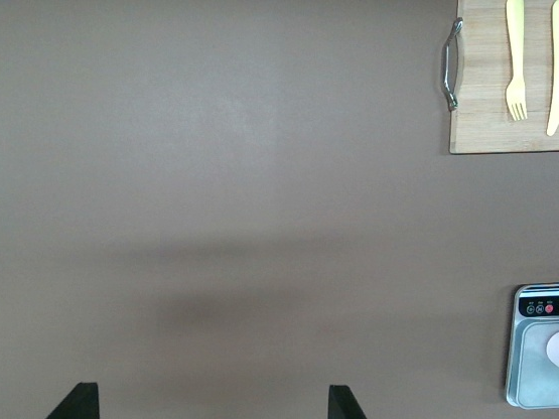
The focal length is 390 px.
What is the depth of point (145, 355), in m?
0.60
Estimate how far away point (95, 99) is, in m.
0.53
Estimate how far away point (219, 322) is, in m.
0.60
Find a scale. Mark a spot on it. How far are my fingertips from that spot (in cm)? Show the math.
Where the fingertips would meet: at (215, 393), depth ≈ 16.4 cm
Scale: at (533, 365), depth ≈ 59.6 cm
Forward = object depth − fingertip depth = 59.6 − 16.4 = 43.2 cm
Right of the fingertips ≈ 46.3 cm
Down from the fingertips ≈ 12.1 cm
Total distance = √(forward² + right² + down²) = √(43.2² + 46.3² + 12.1²) = 64.5 cm
